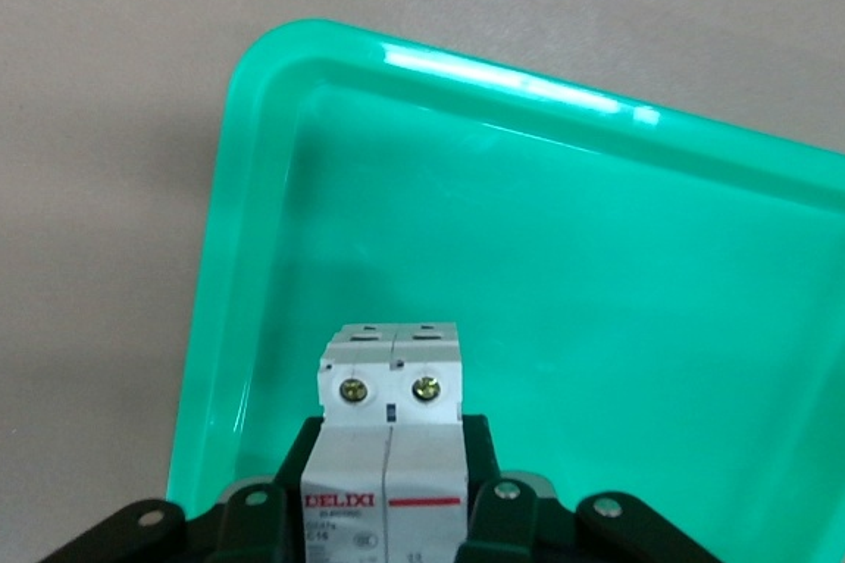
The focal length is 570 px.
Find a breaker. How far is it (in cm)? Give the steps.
Position in the image: (385, 478)
Opposite edges: (310, 456), (465, 456)
Apparent span = 465 - 310 = 155 px
Physical span ~ 3.6 cm
Depth = focal length * physical span / apparent span = 570 * 3.6 / 155 = 13.2 cm
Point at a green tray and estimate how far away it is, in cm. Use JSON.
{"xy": [666, 281], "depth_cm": 27.1}
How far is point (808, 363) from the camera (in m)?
0.28
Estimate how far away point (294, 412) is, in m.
0.28
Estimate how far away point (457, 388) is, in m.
0.14
